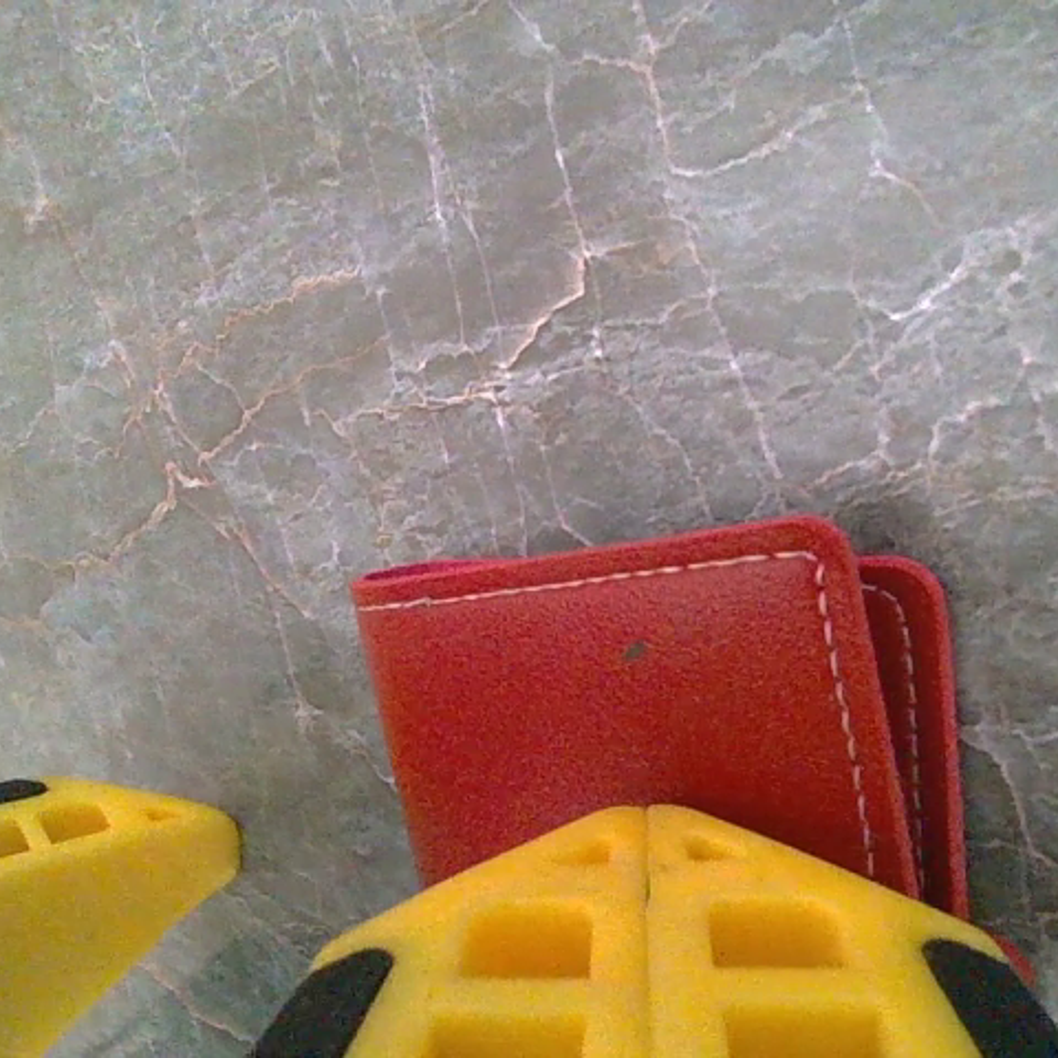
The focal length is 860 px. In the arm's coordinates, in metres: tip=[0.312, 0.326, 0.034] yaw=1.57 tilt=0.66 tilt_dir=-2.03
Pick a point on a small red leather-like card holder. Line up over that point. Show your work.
Small red leather-like card holder: at (743, 673)
Where the gripper would land: (729, 784)
Gap right in the picture ~ 0.010 m
Gap up in the picture ~ 0.021 m
Picture right, in the arm's axes = (cos(yaw), sin(yaw)) = (cos(1.57), sin(1.57)) = (0.001, 1.000)
Picture up, in the arm's axes = (-sin(yaw), cos(yaw)) = (-1.000, 0.001)
Move = gap right * picture right + gap up * picture up = 0.010 * (0.001, 1.000) + 0.021 * (-1.000, 0.001) = (-0.021, 0.010) m
New position = tip + move = (0.312, 0.326) + (-0.021, 0.010) = (0.291, 0.336) m
Distance to move = sqrt((-0.021)**2 + 0.010**2) = 0.023 m
Lined up before moving (within 0.02 m)? 0.023 >= 0.02, so no
